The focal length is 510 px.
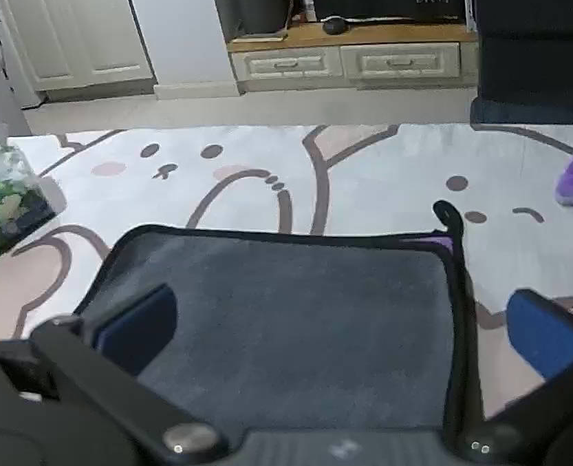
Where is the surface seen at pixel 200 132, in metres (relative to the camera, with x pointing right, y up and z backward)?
(-0.102, 0.116, -0.589)

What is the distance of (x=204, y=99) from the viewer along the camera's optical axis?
7.607ft

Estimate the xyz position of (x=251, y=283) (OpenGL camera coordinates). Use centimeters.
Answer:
(-2.7, -3.9, -38.8)

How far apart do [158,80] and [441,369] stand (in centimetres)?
236.2

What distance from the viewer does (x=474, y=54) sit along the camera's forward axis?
181.2 centimetres

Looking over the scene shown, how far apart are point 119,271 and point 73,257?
78 mm

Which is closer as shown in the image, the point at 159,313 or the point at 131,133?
the point at 159,313

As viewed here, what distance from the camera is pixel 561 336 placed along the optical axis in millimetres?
98

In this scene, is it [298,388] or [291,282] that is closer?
[298,388]

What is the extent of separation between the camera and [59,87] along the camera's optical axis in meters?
2.626

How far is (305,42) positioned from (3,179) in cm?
173.6

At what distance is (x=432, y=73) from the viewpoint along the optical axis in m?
1.924

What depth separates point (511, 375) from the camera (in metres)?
0.292

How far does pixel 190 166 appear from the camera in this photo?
1.766ft

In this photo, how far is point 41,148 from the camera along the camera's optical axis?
25.82 inches

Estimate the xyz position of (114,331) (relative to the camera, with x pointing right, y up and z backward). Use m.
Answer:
(-0.037, -0.022, -0.106)

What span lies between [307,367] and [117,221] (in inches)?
10.65

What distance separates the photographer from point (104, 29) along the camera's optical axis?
2.278 m

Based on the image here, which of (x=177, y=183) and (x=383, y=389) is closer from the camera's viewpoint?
(x=383, y=389)

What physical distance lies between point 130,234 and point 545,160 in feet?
1.257

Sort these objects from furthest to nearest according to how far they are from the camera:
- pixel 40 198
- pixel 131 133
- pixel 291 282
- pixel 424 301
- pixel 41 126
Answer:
pixel 41 126
pixel 131 133
pixel 40 198
pixel 291 282
pixel 424 301

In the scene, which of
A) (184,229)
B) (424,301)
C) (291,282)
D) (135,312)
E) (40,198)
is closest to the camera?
(135,312)

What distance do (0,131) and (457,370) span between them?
501 mm
